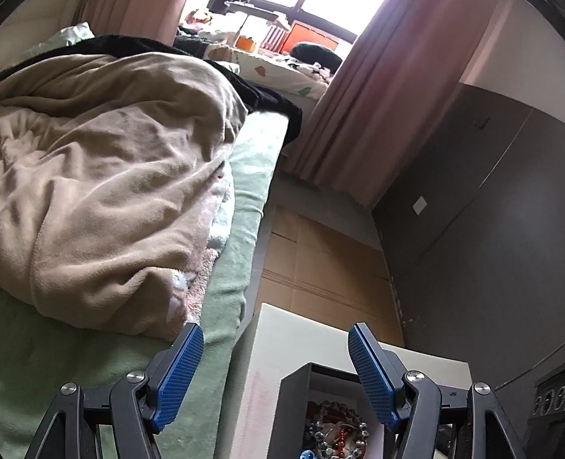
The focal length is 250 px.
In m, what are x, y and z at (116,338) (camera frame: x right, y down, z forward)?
(-0.152, 0.095, 0.176)

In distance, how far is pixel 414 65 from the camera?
104.1cm

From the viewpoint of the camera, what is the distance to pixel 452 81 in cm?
103.9

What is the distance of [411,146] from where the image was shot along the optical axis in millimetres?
1345

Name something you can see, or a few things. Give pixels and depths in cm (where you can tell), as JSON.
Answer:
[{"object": "dark wall", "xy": [497, 242]}, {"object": "green sheet", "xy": [240, 262], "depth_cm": 33.1}, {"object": "box", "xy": [289, 417], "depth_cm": 16.1}, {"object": "beige blanket", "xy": [89, 189], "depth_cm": 20.7}]

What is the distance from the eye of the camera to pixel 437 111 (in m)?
1.17

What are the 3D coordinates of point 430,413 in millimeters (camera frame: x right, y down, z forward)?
(45, 52, 49)

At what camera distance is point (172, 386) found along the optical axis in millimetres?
70

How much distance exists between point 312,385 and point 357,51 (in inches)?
56.29

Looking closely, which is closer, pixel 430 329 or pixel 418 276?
pixel 430 329

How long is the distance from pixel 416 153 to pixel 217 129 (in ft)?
4.50

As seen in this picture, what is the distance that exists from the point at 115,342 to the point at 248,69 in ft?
4.97

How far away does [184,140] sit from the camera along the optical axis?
35.4 cm

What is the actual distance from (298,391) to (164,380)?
143 mm

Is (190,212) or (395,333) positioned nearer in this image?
(190,212)

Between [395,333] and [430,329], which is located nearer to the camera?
[430,329]

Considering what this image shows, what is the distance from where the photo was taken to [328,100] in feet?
4.05

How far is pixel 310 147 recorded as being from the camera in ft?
4.64
